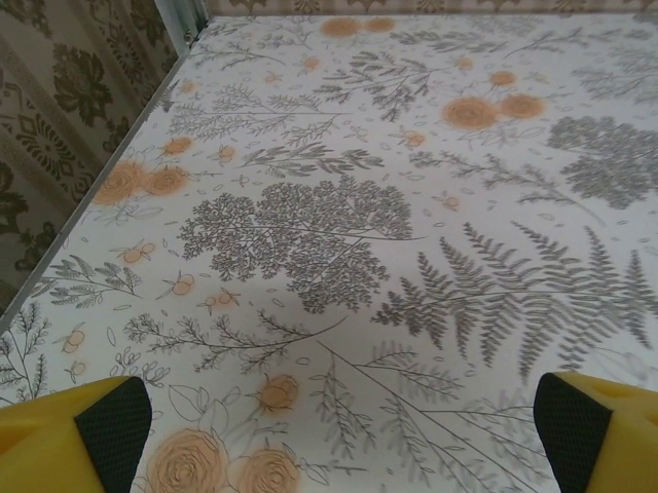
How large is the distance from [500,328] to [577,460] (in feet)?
0.48

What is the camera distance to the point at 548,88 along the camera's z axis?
12.78 inches

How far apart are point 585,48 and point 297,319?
1.141ft

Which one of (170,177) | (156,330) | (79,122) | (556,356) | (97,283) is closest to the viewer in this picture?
(556,356)

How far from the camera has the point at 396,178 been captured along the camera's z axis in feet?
0.94

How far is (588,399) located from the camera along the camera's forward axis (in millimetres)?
74

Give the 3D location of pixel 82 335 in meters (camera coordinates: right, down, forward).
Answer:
(-0.150, 0.053, 0.239)

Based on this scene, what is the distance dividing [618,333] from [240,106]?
32.1 cm

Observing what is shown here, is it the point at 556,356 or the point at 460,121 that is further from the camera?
the point at 460,121

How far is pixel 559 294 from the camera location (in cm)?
22.4

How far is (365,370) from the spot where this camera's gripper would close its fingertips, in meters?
0.12

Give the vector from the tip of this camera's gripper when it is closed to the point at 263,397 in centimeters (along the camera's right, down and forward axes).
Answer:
(-3.8, 4.4, 11.4)

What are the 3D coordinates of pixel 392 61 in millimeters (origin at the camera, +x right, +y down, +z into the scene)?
(55, -172, 369)

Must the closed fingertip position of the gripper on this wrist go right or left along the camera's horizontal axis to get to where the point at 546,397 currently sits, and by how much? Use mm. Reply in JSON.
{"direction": "right", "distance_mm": 46}

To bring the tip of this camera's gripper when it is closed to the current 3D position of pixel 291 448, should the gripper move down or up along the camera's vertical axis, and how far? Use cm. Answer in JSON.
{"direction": "down", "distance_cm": 6.3}

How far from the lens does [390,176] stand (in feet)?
0.94

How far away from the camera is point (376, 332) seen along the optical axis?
0.729ft

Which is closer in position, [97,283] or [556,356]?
[556,356]

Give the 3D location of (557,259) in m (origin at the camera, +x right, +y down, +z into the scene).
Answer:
(0.134, 0.007, 0.236)

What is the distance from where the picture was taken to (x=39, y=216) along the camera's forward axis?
333mm

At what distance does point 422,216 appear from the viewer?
26.4 centimetres

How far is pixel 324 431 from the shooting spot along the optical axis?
0.20 m

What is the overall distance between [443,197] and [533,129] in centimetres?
9.8

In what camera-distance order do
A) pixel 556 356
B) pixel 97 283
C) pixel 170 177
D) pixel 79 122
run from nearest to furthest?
pixel 556 356 → pixel 97 283 → pixel 170 177 → pixel 79 122

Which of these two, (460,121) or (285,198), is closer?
(285,198)

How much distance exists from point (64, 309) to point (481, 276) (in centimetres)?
25.9

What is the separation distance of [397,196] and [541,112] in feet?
0.46
